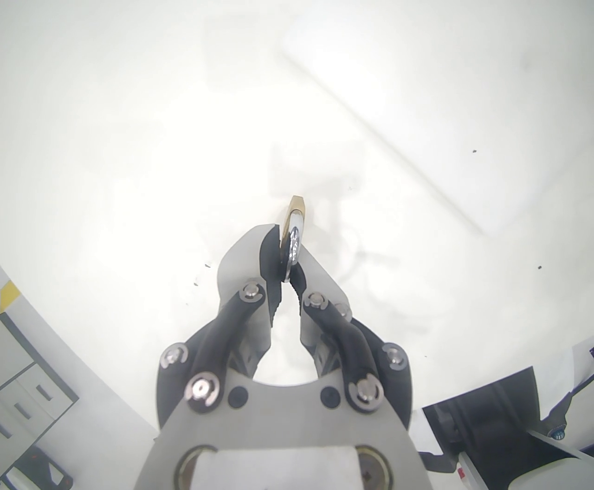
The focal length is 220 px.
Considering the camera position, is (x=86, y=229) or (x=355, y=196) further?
(x=86, y=229)

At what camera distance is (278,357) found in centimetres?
22.0

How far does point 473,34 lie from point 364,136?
8.9cm

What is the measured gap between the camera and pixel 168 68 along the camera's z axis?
0.145 meters

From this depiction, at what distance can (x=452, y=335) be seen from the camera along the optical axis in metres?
0.194

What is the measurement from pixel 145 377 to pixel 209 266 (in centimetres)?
17.6

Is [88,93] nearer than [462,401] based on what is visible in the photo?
Yes

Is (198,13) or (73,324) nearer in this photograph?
(198,13)

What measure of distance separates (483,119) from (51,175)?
340 mm

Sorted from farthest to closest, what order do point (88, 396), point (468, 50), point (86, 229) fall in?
point (88, 396) > point (86, 229) > point (468, 50)

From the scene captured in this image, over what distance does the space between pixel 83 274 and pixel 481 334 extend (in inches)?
15.09

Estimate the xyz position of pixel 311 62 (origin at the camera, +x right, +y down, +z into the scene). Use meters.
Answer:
(0.015, -0.116, 0.136)

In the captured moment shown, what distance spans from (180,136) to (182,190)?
3.9cm

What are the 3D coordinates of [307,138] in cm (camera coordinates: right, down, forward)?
(1.4, -7.3, 15.2)

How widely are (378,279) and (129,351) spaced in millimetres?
274

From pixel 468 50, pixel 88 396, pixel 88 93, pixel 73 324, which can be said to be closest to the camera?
pixel 468 50

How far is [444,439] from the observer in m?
0.693

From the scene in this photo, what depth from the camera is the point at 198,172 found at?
0.549 ft

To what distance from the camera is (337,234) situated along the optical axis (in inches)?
6.79

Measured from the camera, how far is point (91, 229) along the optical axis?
194 millimetres

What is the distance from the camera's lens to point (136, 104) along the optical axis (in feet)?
0.509

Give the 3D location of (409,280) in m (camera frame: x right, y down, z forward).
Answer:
(0.100, 0.029, 0.180)

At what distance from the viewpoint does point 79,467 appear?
5.935 ft
